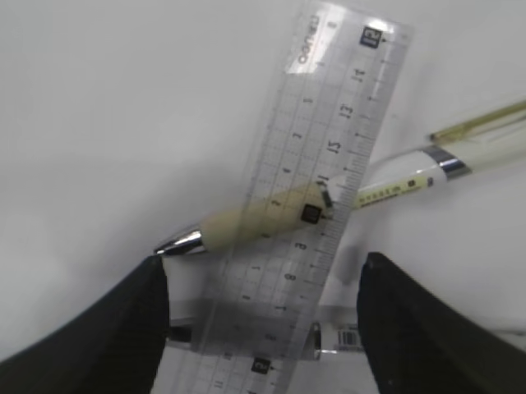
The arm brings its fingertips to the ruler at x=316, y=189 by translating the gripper 1.6 cm right, 2.5 cm up and 0.1 cm forward.
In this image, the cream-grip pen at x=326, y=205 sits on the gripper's right.
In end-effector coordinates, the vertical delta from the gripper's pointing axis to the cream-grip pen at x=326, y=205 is 2.0 cm up.
